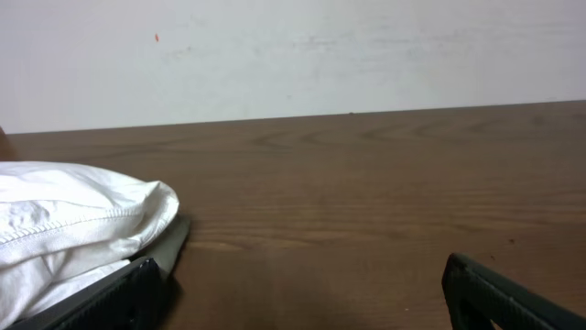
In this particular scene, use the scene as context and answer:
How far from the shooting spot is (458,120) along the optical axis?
0.570m

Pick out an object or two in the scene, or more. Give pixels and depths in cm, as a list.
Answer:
- white wall (293, 55): 55.0 cm

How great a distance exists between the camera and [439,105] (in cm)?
61.8

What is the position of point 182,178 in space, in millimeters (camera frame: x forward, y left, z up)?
(440, 167, -18)

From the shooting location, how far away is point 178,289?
28.1cm

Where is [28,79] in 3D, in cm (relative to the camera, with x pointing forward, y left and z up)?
(54.3, 49.2, 15.9)

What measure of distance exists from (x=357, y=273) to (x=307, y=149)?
25.1cm

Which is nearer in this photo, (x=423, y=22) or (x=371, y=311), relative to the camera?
(x=371, y=311)

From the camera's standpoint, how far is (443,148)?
48.3 cm

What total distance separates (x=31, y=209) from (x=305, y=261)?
0.223 meters

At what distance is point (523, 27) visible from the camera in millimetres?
548

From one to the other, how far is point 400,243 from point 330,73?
366 millimetres

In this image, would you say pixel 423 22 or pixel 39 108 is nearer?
pixel 423 22

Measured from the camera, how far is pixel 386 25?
0.532 metres

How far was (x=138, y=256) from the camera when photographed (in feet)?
0.822

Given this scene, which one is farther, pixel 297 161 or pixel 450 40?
pixel 450 40

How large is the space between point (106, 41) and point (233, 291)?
0.496 m

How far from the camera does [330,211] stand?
0.367 m
